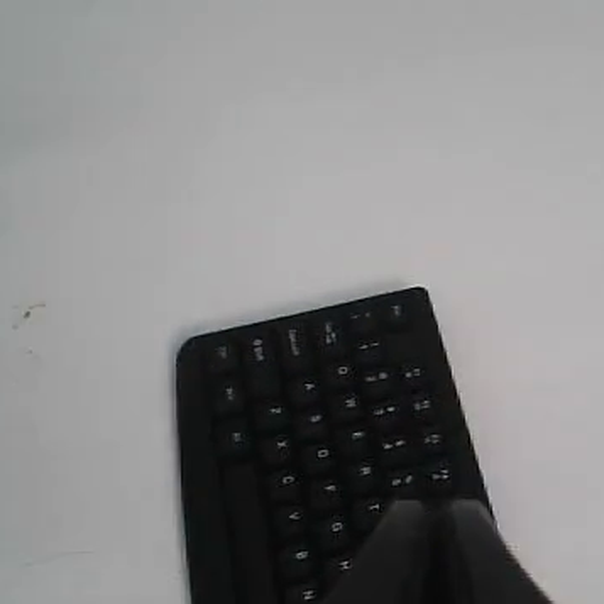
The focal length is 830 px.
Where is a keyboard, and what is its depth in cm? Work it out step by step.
Position in the image: (320, 415)
Opposite edges: (185, 518), (472, 453)
Apparent span = √((472 − 185)² + (518 − 453)²) = 294 px
Physical span ≈ 14.3 cm
Distance from the camera = focal length × physical span ÷ apparent span = 830 × 14.3 ÷ 294 = 40.4 cm
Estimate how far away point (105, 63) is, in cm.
54.4
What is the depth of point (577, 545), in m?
0.403
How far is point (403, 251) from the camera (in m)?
0.480
